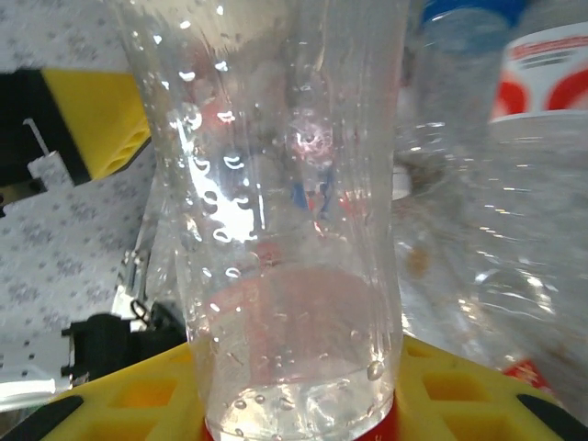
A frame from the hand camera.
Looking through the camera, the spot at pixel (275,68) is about 7.0cm away.
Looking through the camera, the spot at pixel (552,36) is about 18.8cm away.
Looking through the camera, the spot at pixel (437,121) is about 29.6cm away.
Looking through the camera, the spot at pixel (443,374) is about 7.0cm away.
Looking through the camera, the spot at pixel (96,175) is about 18.7cm away.
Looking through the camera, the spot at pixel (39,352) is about 40.8cm away.
